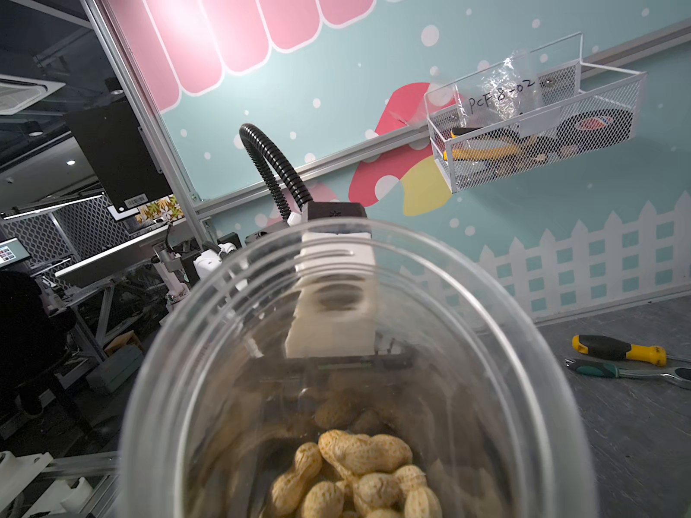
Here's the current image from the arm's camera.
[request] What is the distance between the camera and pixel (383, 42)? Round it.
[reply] 52 centimetres
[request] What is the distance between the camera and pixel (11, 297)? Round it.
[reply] 180 centimetres
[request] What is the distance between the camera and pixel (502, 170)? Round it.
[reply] 44 centimetres
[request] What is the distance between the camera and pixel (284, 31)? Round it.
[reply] 53 centimetres
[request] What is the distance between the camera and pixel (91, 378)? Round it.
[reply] 241 centimetres
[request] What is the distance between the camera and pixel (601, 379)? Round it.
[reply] 47 centimetres
